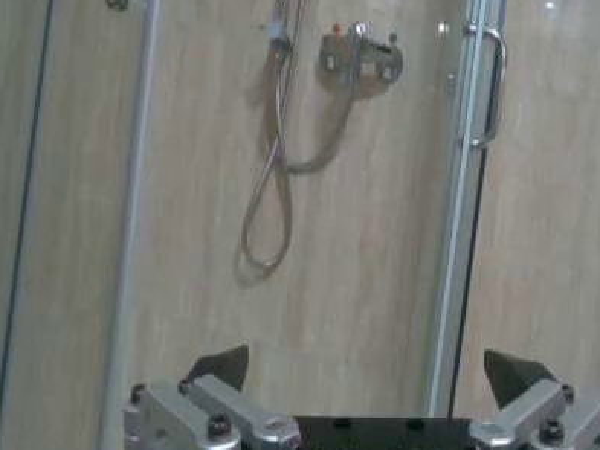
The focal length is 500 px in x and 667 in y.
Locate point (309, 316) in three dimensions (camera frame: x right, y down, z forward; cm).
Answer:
(2.7, 17.1, 127.2)

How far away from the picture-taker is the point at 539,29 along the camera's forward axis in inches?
47.04

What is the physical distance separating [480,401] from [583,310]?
30.4 cm

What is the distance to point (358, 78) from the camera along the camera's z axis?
1255 mm

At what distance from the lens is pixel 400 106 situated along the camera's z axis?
4.078 ft

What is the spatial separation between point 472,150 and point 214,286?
0.73 metres

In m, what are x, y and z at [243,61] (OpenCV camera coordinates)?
(-0.143, -0.321, 1.306)

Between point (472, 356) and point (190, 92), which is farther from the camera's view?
point (190, 92)

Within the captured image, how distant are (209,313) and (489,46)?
83.8 centimetres

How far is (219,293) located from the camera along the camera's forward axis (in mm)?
1308

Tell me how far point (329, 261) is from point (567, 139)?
637 millimetres

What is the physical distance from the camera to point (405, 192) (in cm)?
123.5

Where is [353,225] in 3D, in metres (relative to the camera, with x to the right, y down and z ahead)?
(0.138, -0.002, 1.255)

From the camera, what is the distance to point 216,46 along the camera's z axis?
4.321 feet

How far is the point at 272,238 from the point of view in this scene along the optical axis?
1.29m

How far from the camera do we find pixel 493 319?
3.953ft

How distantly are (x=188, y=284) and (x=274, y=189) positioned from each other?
0.941 ft

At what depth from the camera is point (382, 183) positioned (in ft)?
4.08

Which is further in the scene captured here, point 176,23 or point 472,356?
point 176,23

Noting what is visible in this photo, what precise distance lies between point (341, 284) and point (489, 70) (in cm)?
57.4
